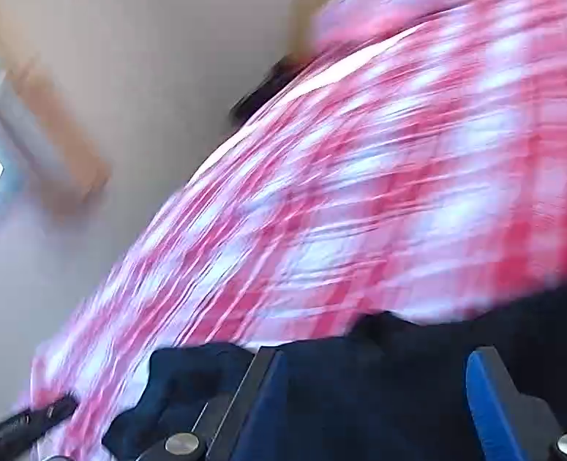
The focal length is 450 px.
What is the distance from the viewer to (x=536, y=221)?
0.268 m

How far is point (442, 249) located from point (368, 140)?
32.9 centimetres

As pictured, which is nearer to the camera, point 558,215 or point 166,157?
point 558,215

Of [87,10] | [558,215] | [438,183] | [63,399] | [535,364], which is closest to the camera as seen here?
[535,364]

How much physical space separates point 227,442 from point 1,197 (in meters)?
1.706

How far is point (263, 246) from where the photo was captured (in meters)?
0.558

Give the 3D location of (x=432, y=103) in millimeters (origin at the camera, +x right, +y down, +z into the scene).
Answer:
(211, -187, 612)

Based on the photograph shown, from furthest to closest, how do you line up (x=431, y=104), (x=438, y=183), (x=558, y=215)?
(x=431, y=104), (x=438, y=183), (x=558, y=215)

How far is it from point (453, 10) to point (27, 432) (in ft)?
4.297

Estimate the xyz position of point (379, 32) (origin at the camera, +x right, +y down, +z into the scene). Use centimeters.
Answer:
(27.1, -60.7, 125.9)

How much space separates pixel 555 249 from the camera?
0.770 feet

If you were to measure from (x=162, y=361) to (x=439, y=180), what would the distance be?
0.330 metres

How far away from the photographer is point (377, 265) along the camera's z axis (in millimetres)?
380

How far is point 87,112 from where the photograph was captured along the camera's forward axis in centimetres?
171.2

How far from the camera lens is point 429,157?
1.592ft

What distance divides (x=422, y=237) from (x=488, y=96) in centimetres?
28.3

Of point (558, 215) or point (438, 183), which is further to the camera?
point (438, 183)

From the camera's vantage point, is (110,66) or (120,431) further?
(110,66)

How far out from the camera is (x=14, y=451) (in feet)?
0.856

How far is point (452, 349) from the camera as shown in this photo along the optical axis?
21.6 centimetres

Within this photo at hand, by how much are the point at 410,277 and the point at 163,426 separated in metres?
0.240

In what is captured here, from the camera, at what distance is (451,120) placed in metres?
0.529

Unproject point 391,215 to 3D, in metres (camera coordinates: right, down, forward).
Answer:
(0.105, -0.015, 0.434)
